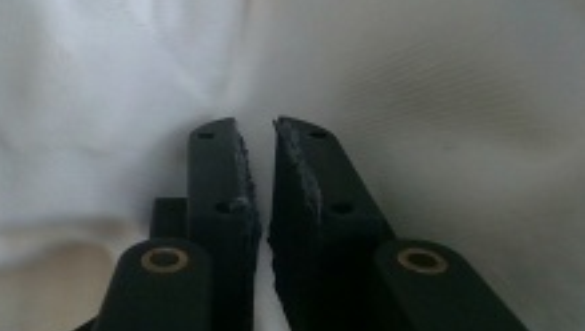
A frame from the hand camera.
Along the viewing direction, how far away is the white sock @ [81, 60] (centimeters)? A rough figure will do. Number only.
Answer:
10
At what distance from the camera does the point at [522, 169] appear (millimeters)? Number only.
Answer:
75
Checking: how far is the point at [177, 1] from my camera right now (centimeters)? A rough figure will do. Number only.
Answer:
11
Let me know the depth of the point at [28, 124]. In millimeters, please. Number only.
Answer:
91
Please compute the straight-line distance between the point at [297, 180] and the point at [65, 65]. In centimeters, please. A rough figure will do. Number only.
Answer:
5
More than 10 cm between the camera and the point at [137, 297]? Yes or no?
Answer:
no
